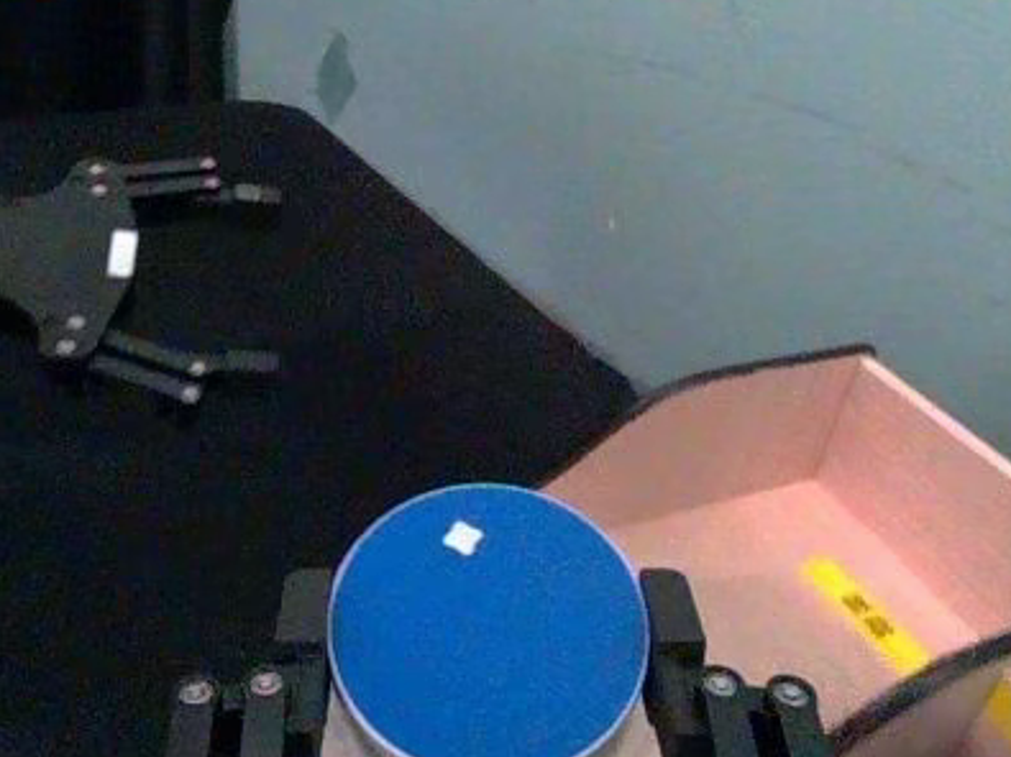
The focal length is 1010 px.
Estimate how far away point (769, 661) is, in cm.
29.0
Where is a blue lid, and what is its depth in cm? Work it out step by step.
Pixel: (487, 609)
Edges: (331, 632), (646, 632)
Size in the image = 646 - 331 = 315 px
Physical size ~ 4.6 cm
Distance from the camera = focal length * physical size / size in the image = 1010 * 4.6 / 315 = 14.7 cm
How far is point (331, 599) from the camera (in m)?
0.15
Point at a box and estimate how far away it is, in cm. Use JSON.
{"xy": [851, 538], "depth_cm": 34.1}
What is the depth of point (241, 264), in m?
0.63
